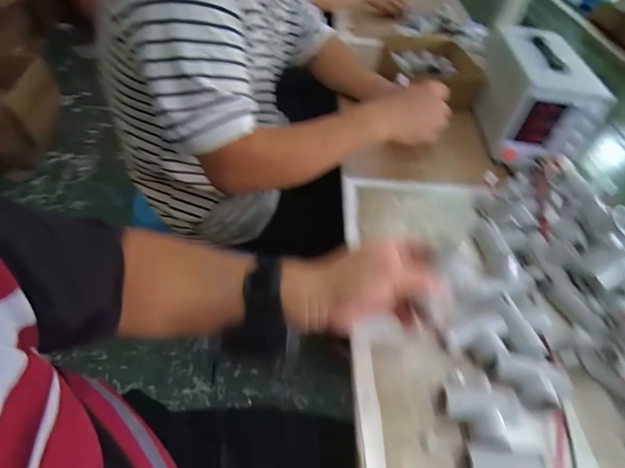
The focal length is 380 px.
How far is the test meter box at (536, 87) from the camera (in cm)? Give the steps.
Edges: (474, 101), (616, 101)
Actual size: about 26.6 cm
Size in pixels = 616 - 474 = 142 px
Distance = focal length * actual size / size in pixels = 380 * 26.6 / 142 = 71.2 cm
